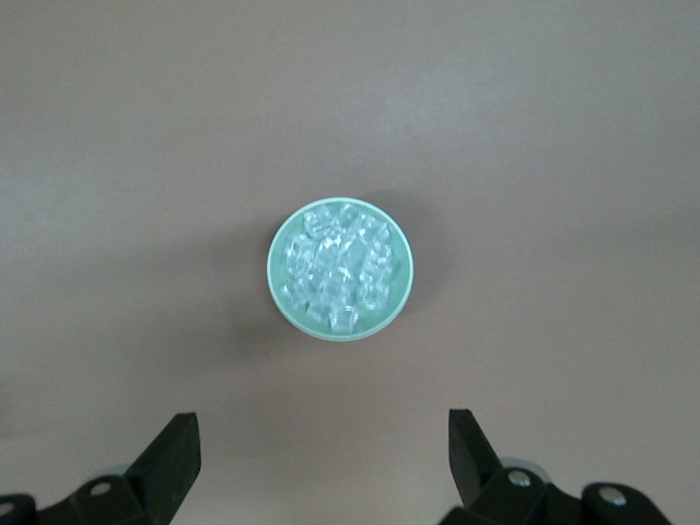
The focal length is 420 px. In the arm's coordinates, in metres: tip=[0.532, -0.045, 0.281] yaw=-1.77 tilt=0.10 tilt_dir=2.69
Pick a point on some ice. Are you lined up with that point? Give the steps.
Ice: at (340, 269)
Going straight down, the gripper lands at: (344, 272)
Error right in the image ≈ -0.004 m
Error up in the image ≈ 0.003 m
Image right, in the arm's axes = (cos(yaw), sin(yaw)) = (cos(-1.77), sin(-1.77)) = (-0.198, -0.980)
Image up, in the arm's axes = (-sin(yaw), cos(yaw)) = (0.980, -0.198)
Move = error right × image right + error up × image up = -0.004 × (-0.198, -0.980) + 0.003 × (0.980, -0.198) = (0.004, 0.003) m
Goal = tip + move = (0.532, -0.045) + (0.004, 0.003) = (0.536, -0.042) m
Distance to move = √(0.004² + 0.003²) = 0.005 m
Lined up (within 0.02 m)? 0.005 < 0.02, so yes
